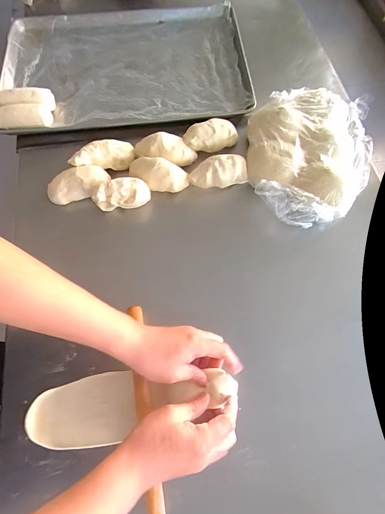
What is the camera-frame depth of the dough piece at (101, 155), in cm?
58.5
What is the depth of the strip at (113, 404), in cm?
42.8
